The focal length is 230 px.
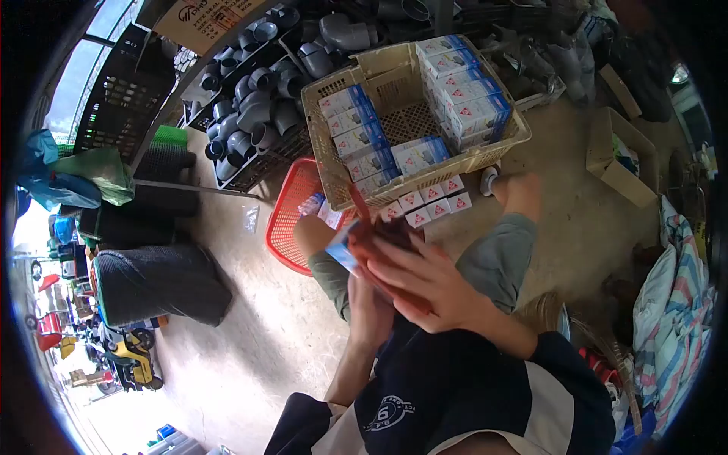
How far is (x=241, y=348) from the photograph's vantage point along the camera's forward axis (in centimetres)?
131.5

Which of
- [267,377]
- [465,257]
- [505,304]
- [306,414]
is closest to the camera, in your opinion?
[306,414]

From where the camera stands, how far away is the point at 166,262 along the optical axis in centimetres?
105.4

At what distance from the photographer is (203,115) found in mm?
890

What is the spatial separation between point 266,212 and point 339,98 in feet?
2.881

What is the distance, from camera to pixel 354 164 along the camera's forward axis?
2.083 ft

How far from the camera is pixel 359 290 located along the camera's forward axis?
0.938 feet

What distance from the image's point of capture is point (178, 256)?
3.649ft

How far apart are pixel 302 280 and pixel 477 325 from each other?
101.8 cm

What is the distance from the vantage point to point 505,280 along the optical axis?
0.455m

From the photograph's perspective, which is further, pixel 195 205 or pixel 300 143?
pixel 195 205

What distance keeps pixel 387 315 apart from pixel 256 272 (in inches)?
45.91

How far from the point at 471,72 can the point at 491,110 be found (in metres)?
0.121

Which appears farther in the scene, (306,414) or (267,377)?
(267,377)

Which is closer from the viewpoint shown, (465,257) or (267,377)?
(465,257)

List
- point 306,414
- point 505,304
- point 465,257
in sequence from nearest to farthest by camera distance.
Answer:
point 306,414 → point 505,304 → point 465,257

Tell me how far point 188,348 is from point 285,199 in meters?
1.890

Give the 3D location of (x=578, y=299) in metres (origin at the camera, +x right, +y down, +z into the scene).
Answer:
(1.079, 0.348, 0.790)

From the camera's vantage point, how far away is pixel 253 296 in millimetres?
1261

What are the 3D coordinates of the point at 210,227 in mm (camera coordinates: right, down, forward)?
(-1058, -31, 1301)

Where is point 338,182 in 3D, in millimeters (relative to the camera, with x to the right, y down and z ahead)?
(-72, -119, 546)

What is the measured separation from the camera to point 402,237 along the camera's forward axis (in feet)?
0.842

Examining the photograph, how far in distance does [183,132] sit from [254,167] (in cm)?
130.6
